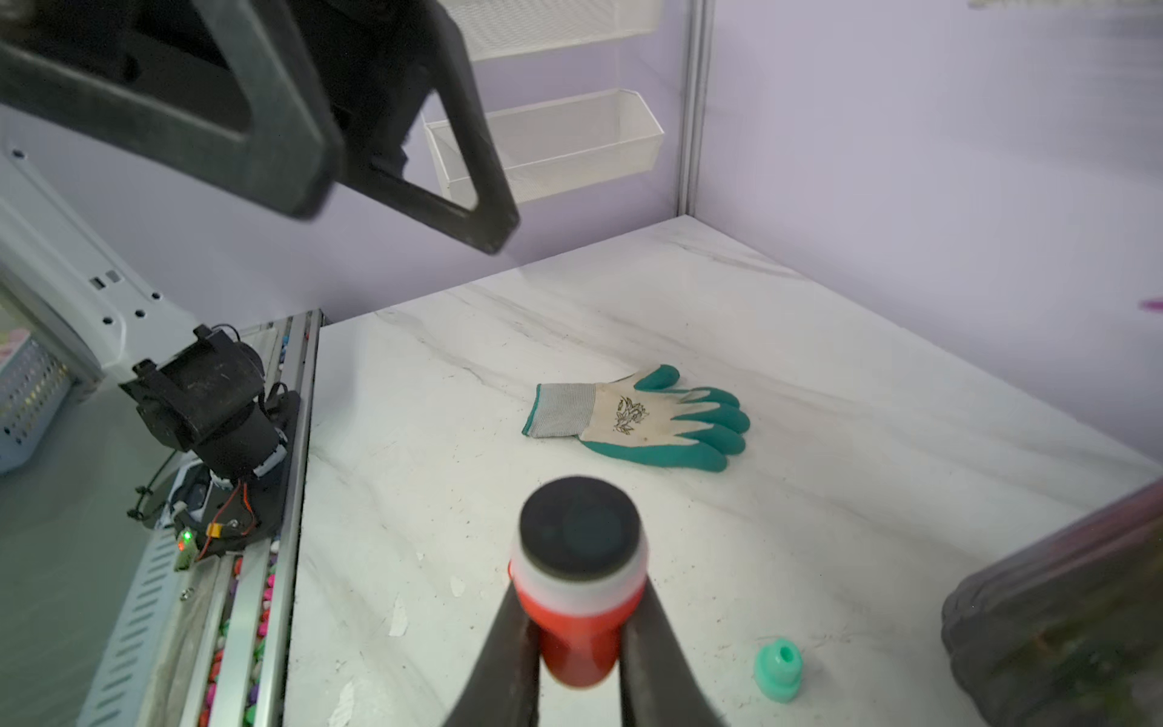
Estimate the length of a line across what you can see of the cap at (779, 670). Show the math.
Real size ≈ 3.0 cm
Opposite edges: (754, 670), (802, 670)
Size in pixels = 802 − 754 = 48 px
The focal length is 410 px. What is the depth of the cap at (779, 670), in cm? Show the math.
Distance from the camera = focal length × real size ÷ size in pixels = 410 × 3.0 ÷ 48 = 25.6 cm
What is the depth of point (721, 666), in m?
0.275
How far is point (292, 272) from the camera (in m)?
0.651
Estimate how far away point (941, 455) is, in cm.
37.6
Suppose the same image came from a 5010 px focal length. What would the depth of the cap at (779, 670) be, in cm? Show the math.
Distance from the camera = focal length × real size ÷ size in pixels = 5010 × 3.0 ÷ 48 = 313.1 cm
